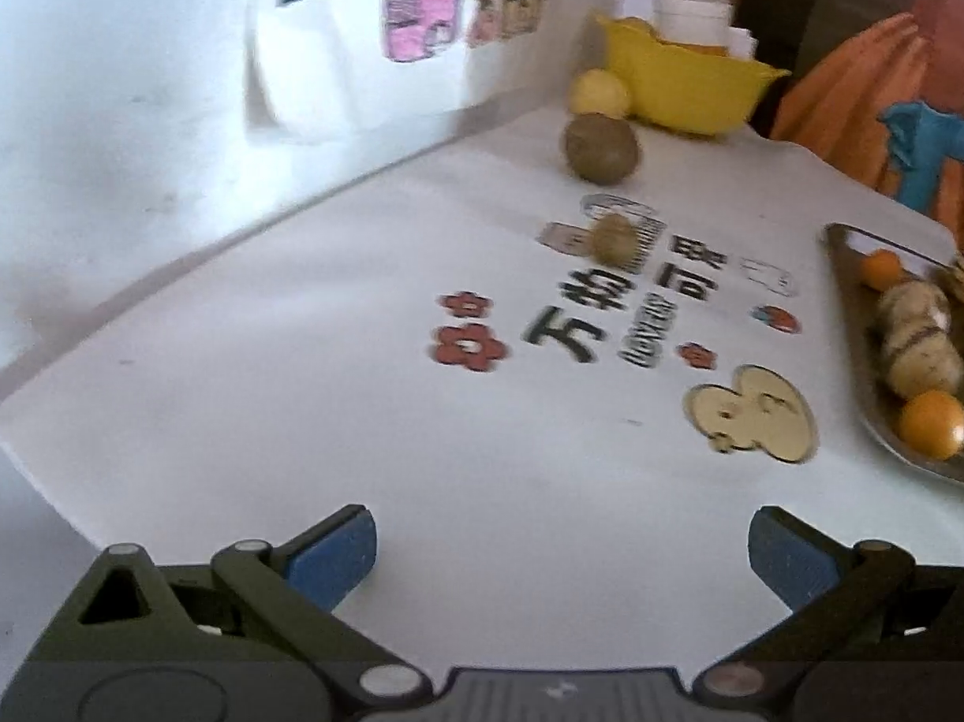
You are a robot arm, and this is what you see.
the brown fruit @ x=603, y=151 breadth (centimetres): 5.7
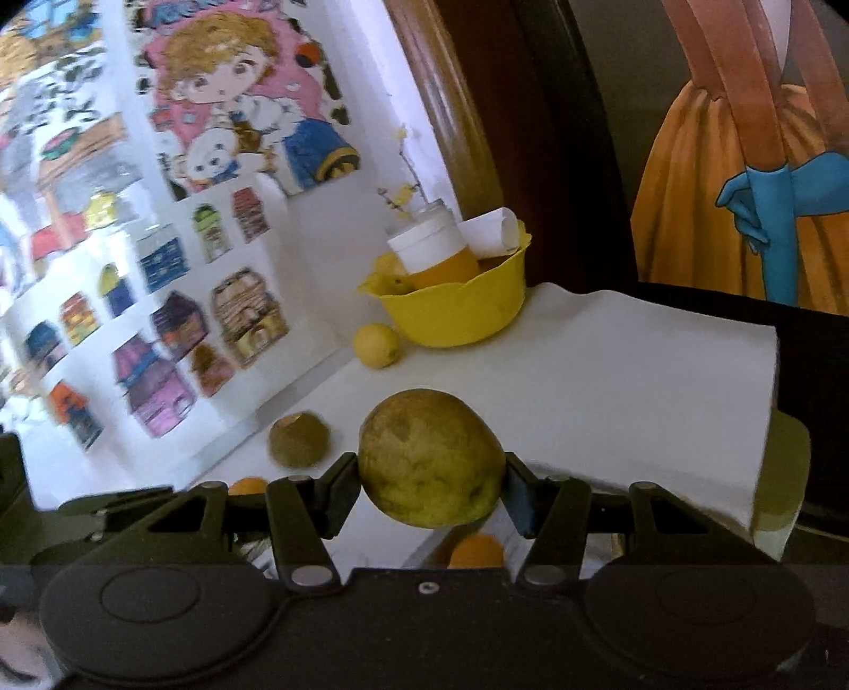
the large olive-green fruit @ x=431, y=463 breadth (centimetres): 4.7
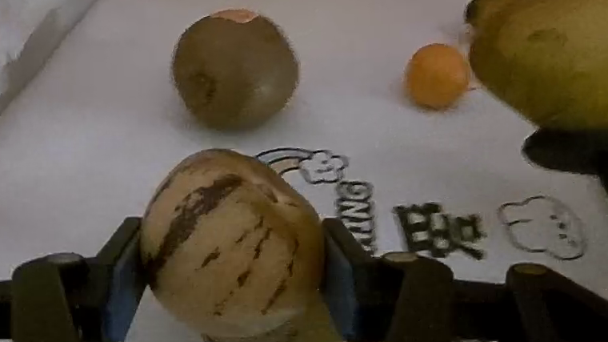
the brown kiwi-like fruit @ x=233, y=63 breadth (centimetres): 5.4
